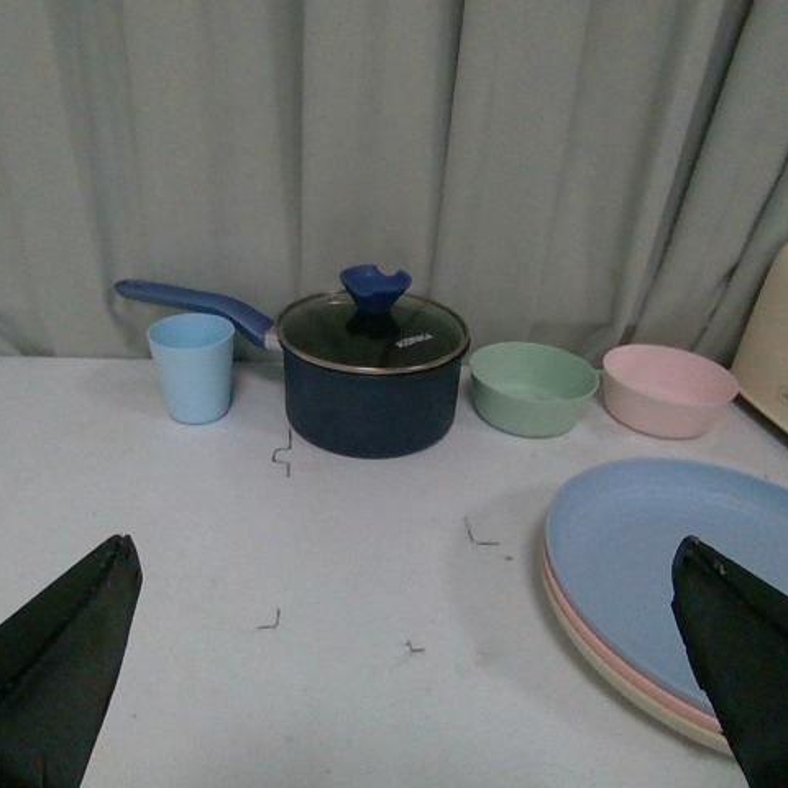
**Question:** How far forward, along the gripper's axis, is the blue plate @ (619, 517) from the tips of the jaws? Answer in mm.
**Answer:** About 291 millimeters

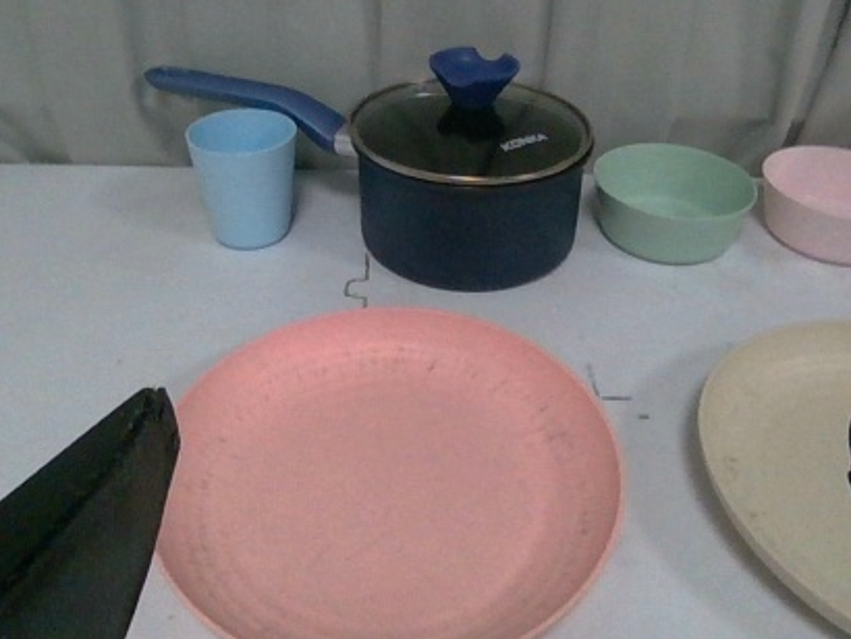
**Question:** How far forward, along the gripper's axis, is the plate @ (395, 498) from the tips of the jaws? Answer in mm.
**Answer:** About 210 millimeters

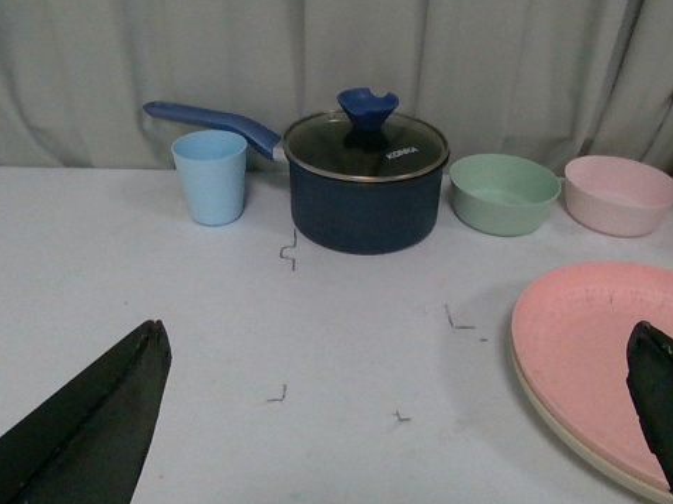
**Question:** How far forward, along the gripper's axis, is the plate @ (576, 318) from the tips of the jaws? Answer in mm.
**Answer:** About 279 millimeters

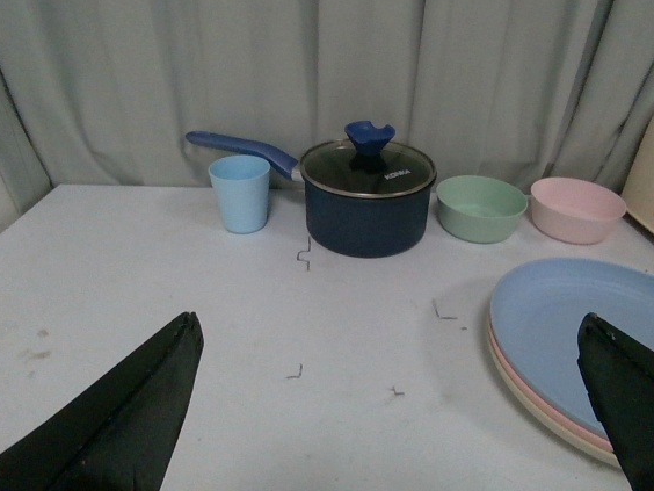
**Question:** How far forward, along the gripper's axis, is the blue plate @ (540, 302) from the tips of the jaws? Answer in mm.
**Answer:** About 287 millimeters

